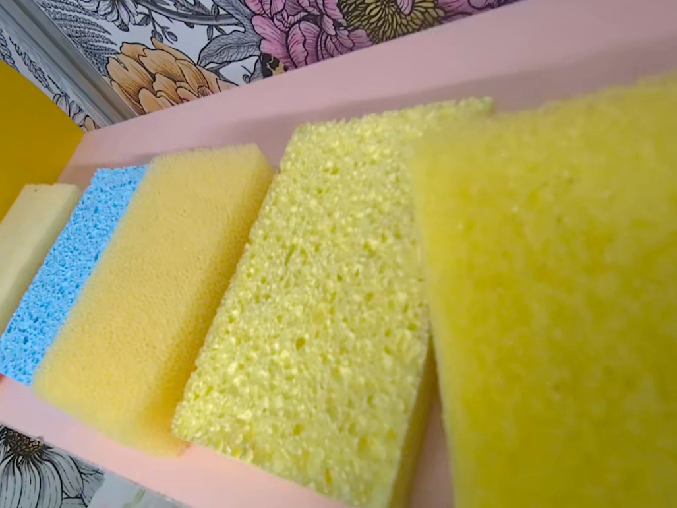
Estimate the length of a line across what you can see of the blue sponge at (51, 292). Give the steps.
Actual span: about 11.7 cm
Edge pixels: (6, 376), (120, 168)
Span in the image = sqrt((120 - 6)^2 + (376 - 168)^2) = 237 px
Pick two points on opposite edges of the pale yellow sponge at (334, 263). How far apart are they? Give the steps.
Actual span: about 11.7 cm
Edge pixels: (286, 477), (368, 116)
Span in the image = sqrt((368 - 286)^2 + (477 - 116)^2) = 370 px
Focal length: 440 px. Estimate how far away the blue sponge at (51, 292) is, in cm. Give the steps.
Depth = focal length * actual span / span in the image = 440 * 11.7 / 237 = 21.7 cm
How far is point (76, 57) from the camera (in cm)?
63.7
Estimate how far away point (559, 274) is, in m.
0.10
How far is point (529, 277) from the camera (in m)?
0.10
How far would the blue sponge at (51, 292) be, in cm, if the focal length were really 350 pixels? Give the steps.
Depth = focal length * actual span / span in the image = 350 * 11.7 / 237 = 17.3 cm
